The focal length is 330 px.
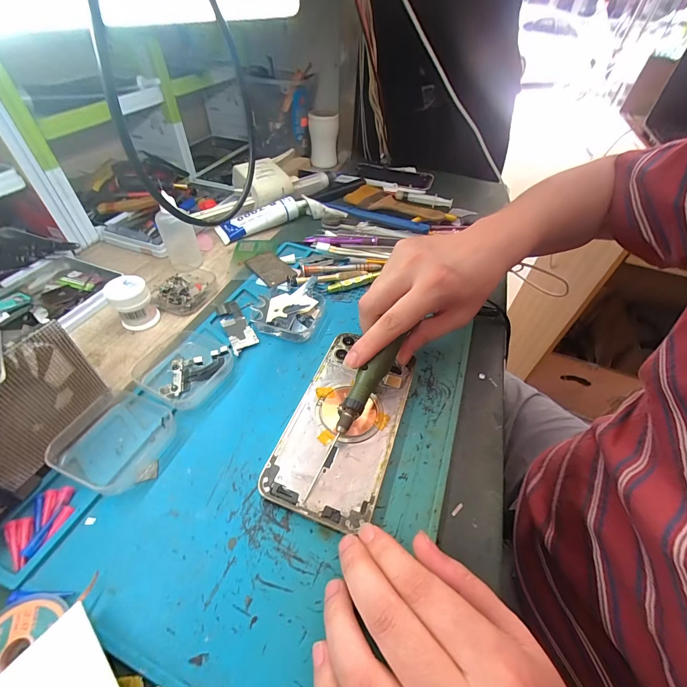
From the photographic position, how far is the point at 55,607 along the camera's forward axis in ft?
0.55

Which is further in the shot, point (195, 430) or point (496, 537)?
point (195, 430)

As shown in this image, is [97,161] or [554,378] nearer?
[97,161]

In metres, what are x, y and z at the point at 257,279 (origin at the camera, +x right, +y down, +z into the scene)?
(-0.097, -0.072, 0.367)

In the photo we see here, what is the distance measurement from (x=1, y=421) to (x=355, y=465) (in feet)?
0.70

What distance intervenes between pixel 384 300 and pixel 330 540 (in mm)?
168

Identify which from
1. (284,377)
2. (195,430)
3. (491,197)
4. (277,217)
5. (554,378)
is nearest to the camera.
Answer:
(195,430)

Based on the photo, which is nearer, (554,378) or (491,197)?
(491,197)

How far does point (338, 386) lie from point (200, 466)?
116mm

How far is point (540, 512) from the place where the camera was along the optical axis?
33.1cm

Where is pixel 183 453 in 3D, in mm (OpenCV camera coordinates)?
(-115, 79, 235)

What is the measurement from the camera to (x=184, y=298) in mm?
332

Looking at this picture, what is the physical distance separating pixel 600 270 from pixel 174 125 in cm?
93.0

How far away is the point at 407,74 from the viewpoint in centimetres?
50.6

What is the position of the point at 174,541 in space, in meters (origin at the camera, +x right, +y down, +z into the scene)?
(-0.103, 0.121, 0.199)

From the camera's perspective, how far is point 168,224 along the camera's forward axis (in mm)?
352

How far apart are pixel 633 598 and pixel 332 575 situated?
209 mm

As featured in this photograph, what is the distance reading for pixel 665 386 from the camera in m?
0.24

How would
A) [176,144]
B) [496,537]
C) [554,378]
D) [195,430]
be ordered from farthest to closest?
1. [554,378]
2. [176,144]
3. [195,430]
4. [496,537]

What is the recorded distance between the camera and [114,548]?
0.640 ft

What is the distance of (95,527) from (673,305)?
5.564ft

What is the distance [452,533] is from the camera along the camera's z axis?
211 mm

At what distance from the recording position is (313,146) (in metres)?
0.61
